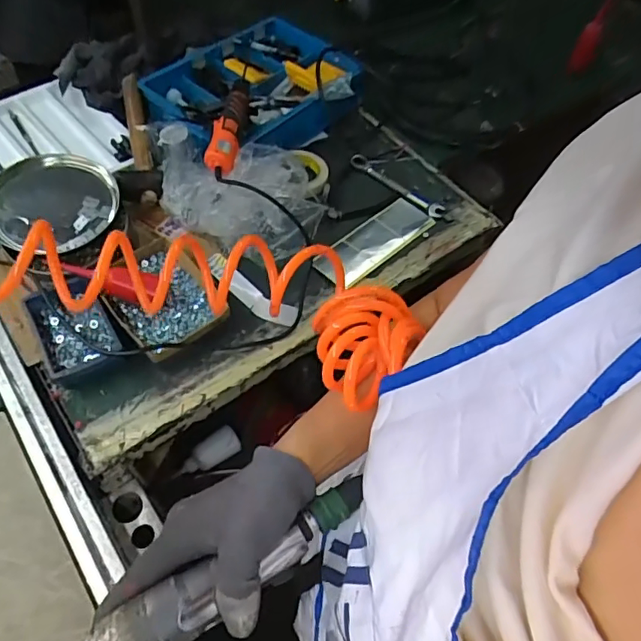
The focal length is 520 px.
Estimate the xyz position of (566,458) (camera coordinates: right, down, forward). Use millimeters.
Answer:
(97, 54, 204)

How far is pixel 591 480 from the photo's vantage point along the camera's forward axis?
194 mm

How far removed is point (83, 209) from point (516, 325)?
2.445ft

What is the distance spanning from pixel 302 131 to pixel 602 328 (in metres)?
0.920

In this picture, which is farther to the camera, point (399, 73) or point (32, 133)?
point (399, 73)

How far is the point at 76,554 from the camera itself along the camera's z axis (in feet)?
2.019

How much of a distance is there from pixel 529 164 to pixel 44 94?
4.108 ft

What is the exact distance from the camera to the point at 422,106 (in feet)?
3.816

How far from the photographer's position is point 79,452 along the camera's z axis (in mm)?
667

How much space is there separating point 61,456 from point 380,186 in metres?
0.697

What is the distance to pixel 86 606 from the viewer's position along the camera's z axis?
58.9cm

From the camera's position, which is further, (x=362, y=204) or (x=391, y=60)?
(x=391, y=60)

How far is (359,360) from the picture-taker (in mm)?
369

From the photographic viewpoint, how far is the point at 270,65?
1.117 m

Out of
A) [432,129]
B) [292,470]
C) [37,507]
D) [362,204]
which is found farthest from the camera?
[432,129]

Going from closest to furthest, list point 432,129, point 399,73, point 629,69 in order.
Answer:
point 432,129 < point 399,73 < point 629,69

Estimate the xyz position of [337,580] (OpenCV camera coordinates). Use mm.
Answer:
(11, 176, 351)

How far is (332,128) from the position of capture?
106.6cm

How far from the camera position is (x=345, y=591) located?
1.046 ft

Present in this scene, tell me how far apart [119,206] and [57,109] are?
0.314 m

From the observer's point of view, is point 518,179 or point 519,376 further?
point 518,179

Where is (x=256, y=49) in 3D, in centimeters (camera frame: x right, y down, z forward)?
(-14.1, -59.8, 114.5)

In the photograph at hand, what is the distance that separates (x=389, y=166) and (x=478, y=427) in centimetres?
86.7
